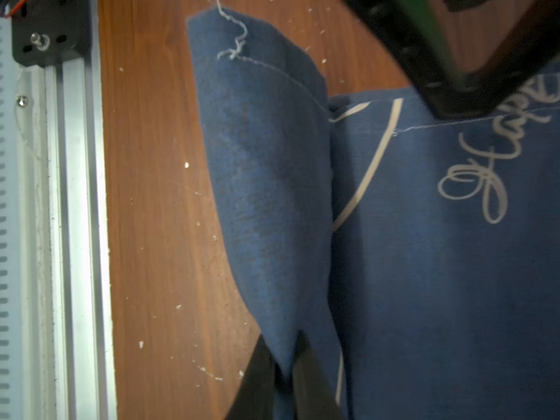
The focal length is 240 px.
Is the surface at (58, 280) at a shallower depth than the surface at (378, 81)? No
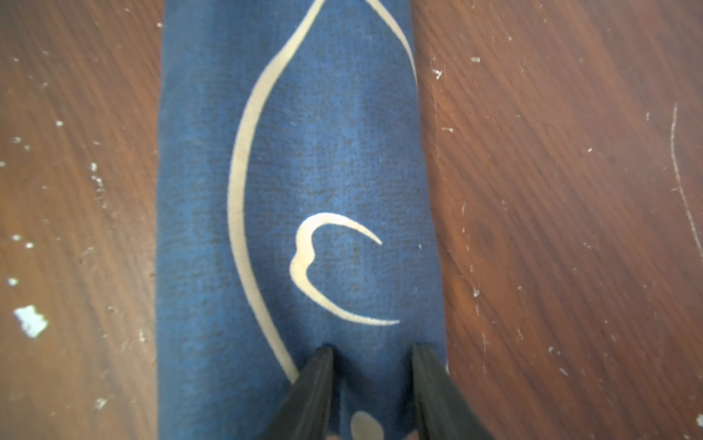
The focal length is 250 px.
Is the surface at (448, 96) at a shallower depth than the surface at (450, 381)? No
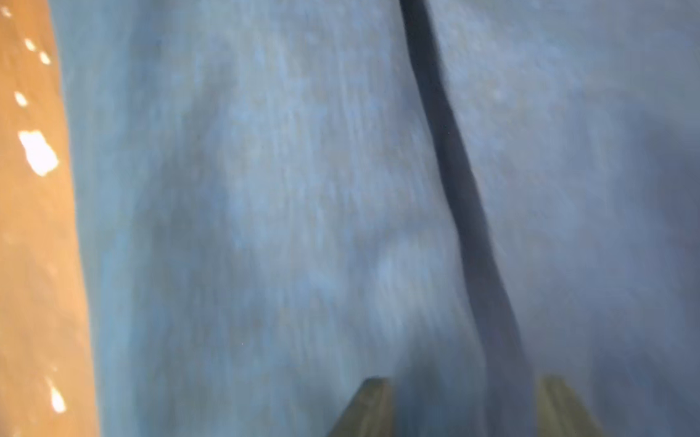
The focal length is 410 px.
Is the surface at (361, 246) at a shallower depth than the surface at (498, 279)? Yes
